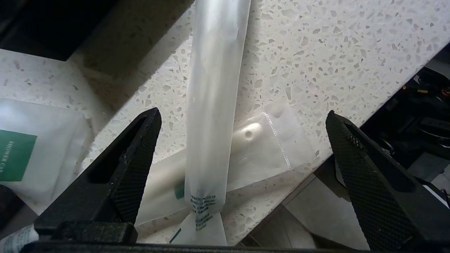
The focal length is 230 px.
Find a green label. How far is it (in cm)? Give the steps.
Pixel: (21, 155)
Opposite edges: (18, 132), (18, 181)
Size in pixels = 181 - 132 = 49 px
Physical size ≈ 2.9 cm
Distance from the camera = focal length · physical size / size in pixels = 230 · 2.9 / 49 = 13.6 cm
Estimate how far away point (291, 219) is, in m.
0.983
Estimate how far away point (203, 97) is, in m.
0.128
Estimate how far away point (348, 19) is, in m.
0.141
